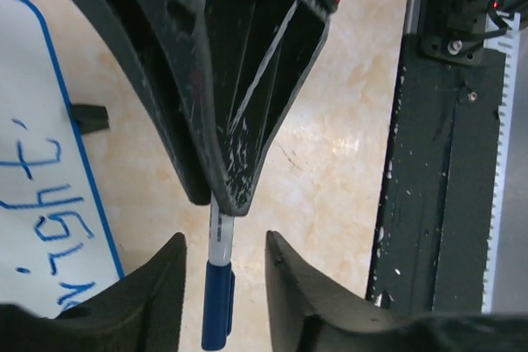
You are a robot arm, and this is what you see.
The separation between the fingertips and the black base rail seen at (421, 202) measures 29.8cm.
